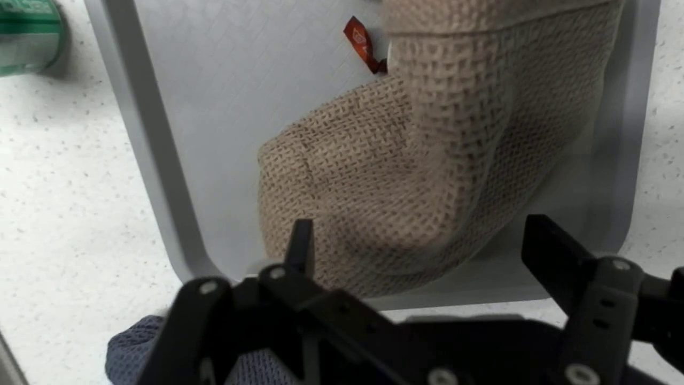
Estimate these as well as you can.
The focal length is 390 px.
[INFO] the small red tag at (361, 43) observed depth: 21.3 centimeters.
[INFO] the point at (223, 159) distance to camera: 26.1 centimeters.
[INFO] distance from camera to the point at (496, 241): 27.1 centimeters.
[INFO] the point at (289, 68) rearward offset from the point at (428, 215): 7.7 centimeters.
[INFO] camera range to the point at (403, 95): 21.6 centimeters.
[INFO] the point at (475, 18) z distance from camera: 11.9 centimeters.
